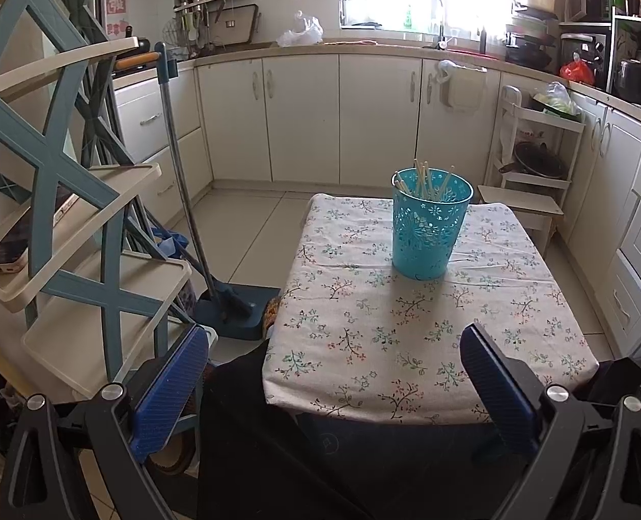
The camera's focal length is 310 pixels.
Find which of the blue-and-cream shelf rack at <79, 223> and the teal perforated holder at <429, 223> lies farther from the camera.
The teal perforated holder
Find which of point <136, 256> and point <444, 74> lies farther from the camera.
Point <444, 74>
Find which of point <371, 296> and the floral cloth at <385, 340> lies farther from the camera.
Point <371, 296>
